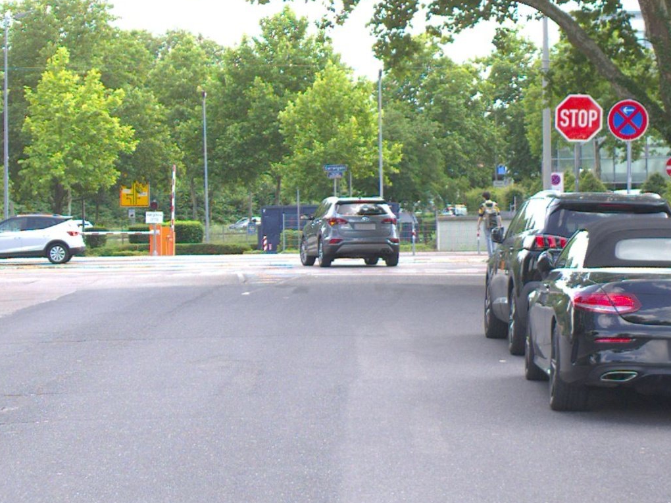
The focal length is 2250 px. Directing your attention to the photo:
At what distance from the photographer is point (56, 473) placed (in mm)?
12724

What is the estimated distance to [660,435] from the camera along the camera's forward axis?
1499cm

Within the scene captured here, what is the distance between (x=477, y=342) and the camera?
2425 cm

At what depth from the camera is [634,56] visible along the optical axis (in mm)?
45840

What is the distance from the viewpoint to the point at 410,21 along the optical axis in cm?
4944

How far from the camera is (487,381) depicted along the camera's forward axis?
19.2m

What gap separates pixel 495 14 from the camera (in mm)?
48097

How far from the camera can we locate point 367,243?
53443 mm

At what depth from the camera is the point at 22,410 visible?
54.3 ft
